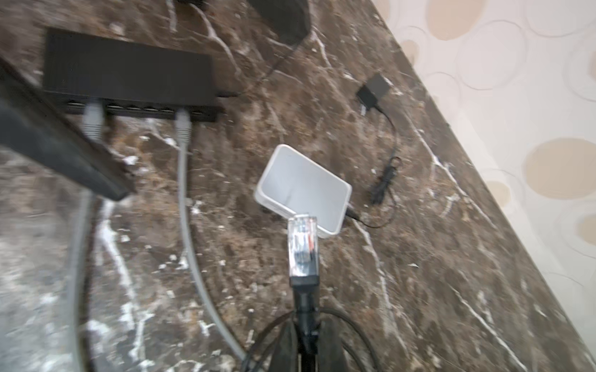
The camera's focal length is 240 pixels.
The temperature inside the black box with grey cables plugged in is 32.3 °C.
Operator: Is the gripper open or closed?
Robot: The gripper is closed.
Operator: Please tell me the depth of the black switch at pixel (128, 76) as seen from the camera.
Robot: 24.3 cm.
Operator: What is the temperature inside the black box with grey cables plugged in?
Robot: The temperature inside the black box is 32.3 °C.
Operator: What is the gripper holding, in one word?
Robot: Cable
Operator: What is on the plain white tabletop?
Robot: The tabletop is brown and marbled, not white.
